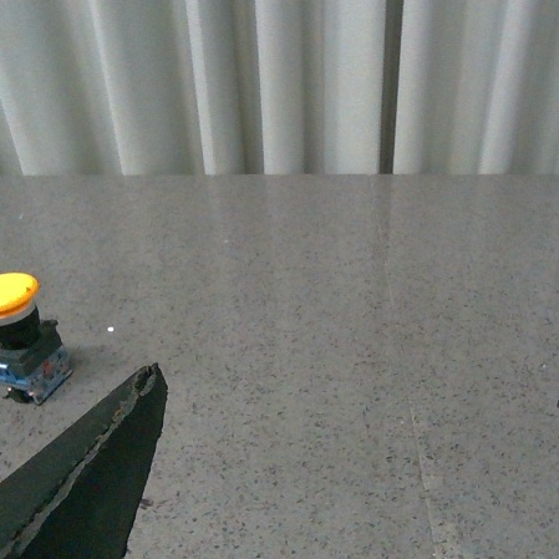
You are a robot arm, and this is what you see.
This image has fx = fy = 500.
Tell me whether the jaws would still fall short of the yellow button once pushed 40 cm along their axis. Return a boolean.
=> False
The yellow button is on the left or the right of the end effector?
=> Left
